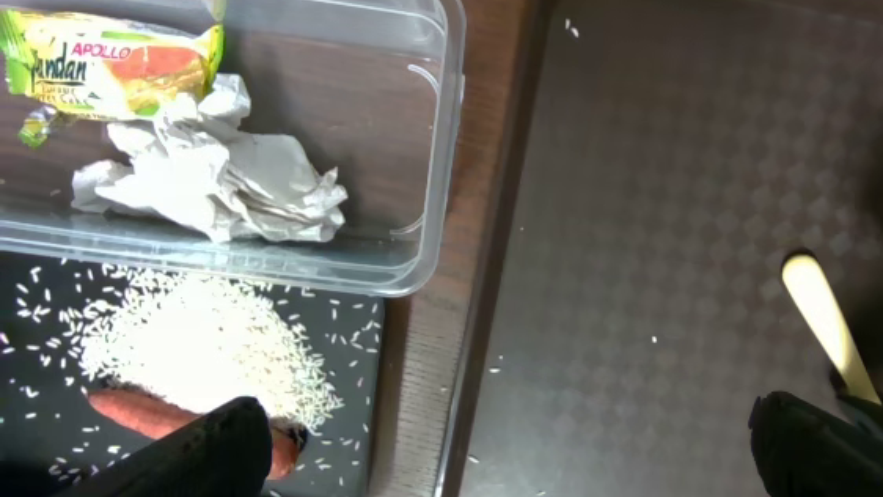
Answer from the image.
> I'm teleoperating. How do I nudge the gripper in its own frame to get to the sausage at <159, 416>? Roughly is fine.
left by 21cm, down by 16cm and forward by 16cm
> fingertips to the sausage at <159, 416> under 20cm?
no
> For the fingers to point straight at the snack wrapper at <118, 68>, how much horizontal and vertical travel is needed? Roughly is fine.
left by 21cm and up by 4cm
